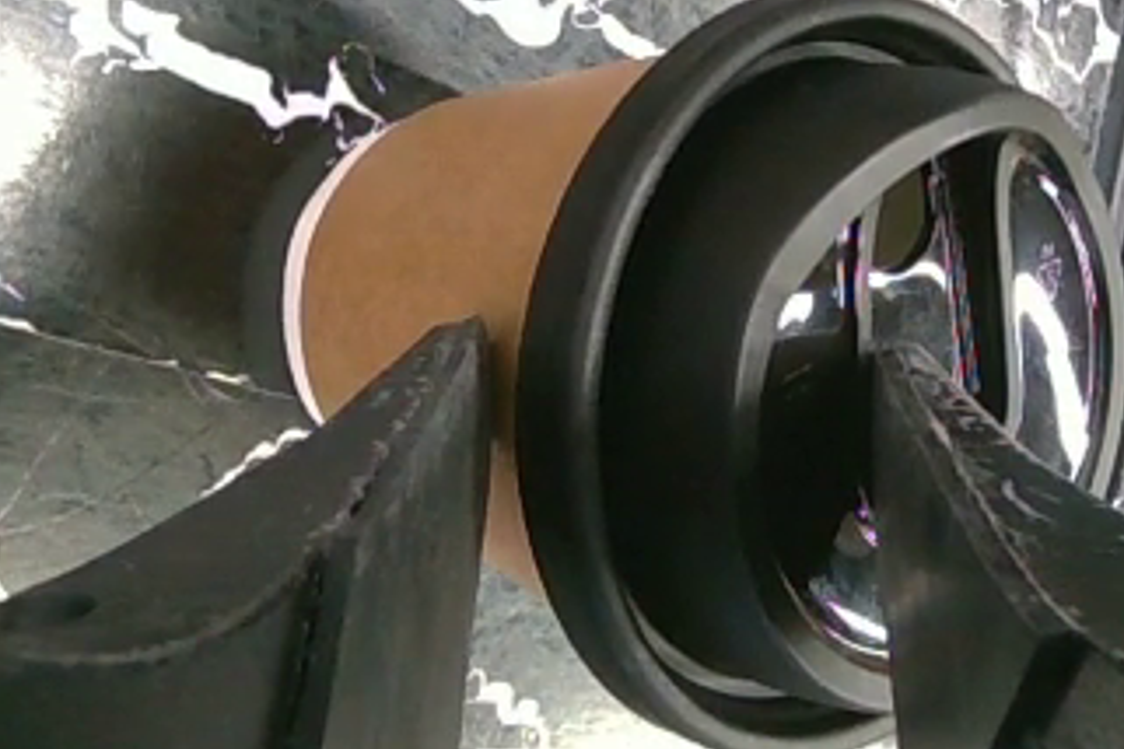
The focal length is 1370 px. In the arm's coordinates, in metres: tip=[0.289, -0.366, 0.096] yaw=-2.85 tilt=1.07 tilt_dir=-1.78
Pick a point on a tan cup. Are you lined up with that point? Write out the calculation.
Tan cup: pixel (425, 232)
Going straight down, the gripper lands at: (687, 371)
Gap right in the image: about -0.013 m
Gap up in the image: about 0.014 m
Image right, in the arm's axes = (cos(yaw), sin(yaw)) = (cos(-2.85), sin(-2.85)) = (-0.958, -0.287)
Image up, in the arm's axes = (-sin(yaw), cos(yaw)) = (0.287, -0.958)
Move = gap right * image right + gap up * image up = -0.013 * (-0.958, -0.287) + 0.014 * (0.287, -0.958) = (0.016, -0.010) m
Target = tip + move = (0.289, -0.366) + (0.016, -0.010) = (0.305, -0.376) m
Distance to move = sqrt(0.016^2 + (-0.010)^2) = 0.019 m
Lined up (within 0.02 m)? 0.019 < 0.02, so yes
